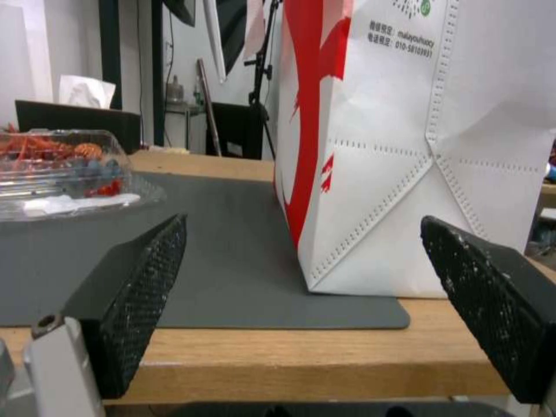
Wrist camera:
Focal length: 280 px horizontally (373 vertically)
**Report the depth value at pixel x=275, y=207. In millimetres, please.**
431 mm.

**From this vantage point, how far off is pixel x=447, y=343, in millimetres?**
194 mm.

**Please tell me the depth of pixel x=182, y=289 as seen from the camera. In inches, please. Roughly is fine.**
9 in.

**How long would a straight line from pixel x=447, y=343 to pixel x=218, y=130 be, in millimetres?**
2752 mm.

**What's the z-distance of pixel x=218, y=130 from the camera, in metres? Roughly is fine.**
2.77 m.

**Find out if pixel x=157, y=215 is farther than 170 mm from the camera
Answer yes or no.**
Yes.

